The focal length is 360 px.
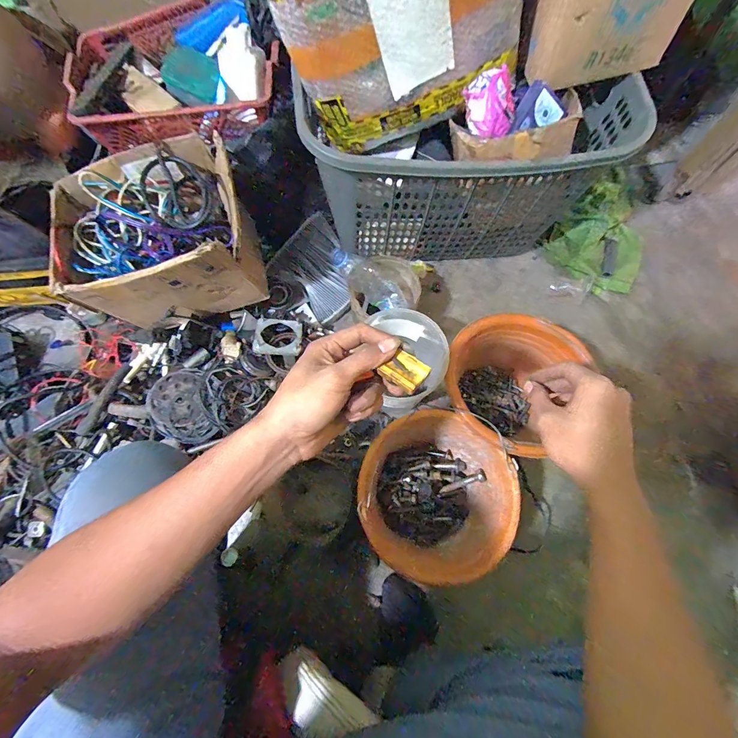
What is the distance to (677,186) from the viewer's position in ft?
2.98

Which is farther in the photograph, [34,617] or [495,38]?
[495,38]

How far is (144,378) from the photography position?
2.306 feet

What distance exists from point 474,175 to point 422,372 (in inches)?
16.95

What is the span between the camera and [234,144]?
0.64 m

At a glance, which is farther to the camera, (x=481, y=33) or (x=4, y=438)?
(x=4, y=438)

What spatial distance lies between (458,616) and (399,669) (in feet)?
0.44

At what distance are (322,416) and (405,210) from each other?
0.50 m

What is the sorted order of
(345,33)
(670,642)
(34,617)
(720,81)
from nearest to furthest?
(34,617) < (345,33) < (670,642) < (720,81)

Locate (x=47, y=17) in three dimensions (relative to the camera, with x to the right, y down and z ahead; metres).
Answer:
(-0.596, -0.651, 0.665)

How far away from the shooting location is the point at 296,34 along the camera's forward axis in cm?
47.4

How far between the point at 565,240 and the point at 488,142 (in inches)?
15.36

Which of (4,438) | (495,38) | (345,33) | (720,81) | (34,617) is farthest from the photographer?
(720,81)

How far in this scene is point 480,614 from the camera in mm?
647

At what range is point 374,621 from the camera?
2.091ft

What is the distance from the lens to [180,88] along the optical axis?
0.67 metres

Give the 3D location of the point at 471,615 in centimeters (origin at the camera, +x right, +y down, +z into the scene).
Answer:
(18.6, 44.6, 64.9)

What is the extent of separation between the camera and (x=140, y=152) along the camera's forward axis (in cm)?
61.0

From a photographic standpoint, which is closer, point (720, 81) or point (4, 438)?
point (4, 438)

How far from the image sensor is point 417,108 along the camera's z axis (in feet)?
1.96

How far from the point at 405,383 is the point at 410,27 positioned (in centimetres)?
51.2

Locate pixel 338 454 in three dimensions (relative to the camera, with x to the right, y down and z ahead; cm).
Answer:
(-6.2, 17.5, 73.2)

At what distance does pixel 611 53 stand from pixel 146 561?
86.3 cm
